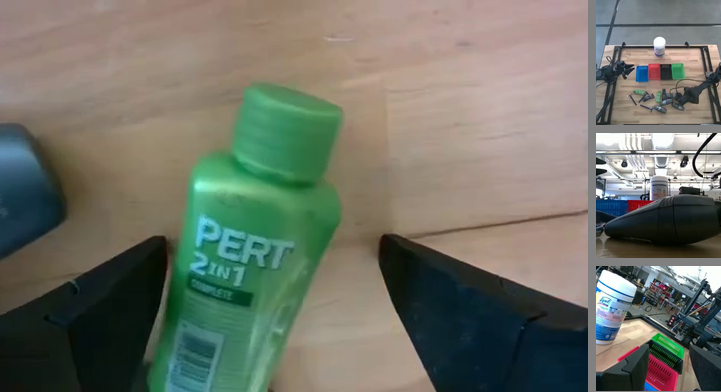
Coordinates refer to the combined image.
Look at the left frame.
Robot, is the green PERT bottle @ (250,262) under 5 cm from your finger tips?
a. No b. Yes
b
